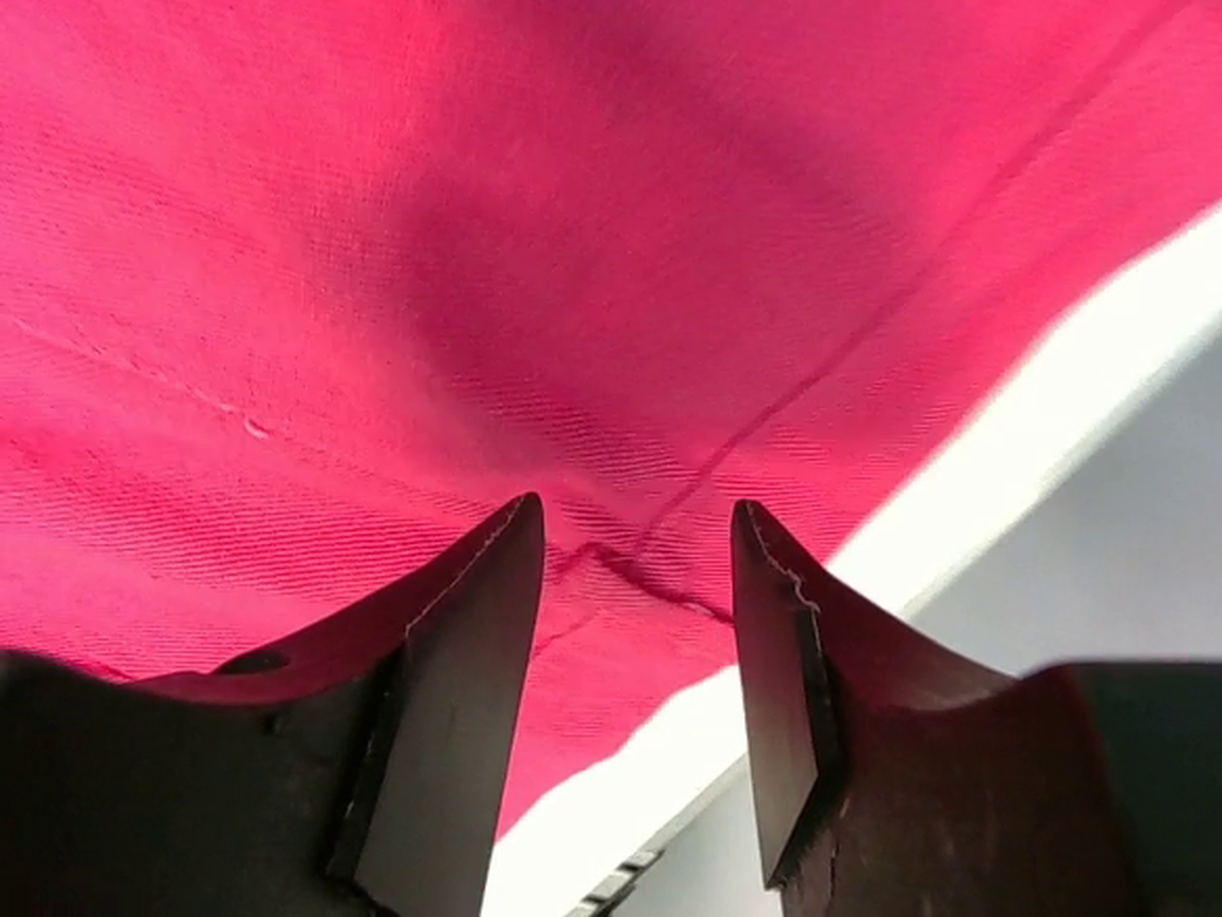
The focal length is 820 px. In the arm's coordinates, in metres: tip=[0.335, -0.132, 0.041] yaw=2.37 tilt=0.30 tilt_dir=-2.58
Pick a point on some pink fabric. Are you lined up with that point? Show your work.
Pink fabric: pixel (524, 185)
Where the gripper would land: (631, 441)
Gap right in the image ≈ -0.016 m
Gap up in the image ≈ 0.054 m
Image right, in the arm's axes = (cos(yaw), sin(yaw)) = (cos(2.37), sin(2.37)) = (-0.717, 0.697)
Image up, in the arm's axes = (-sin(yaw), cos(yaw)) = (-0.697, -0.717)
Move = gap right × image right + gap up × image up = -0.016 × (-0.717, 0.697) + 0.054 × (-0.697, -0.717) = (-0.026, -0.050) m
Target = tip + move = (0.335, -0.132) + (-0.026, -0.050) = (0.309, -0.182) m
Length of the move = √((-0.026)² + (-0.050)²) = 0.056 m
Lined up (within 0.02 m)? 0.056 ≥ 0.02, so no
